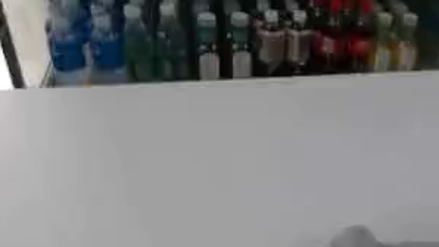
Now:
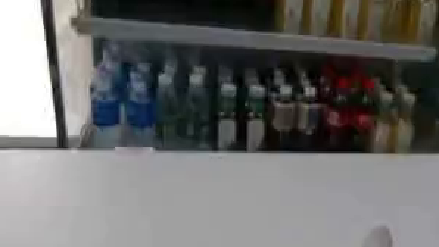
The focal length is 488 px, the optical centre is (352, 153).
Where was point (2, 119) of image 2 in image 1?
out of view
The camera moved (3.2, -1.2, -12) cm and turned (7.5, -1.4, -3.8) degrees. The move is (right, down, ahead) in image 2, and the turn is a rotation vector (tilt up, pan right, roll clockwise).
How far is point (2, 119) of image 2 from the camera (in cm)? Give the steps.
In image 1: out of view, so can't triangulate
Depth ~ 170.7 cm
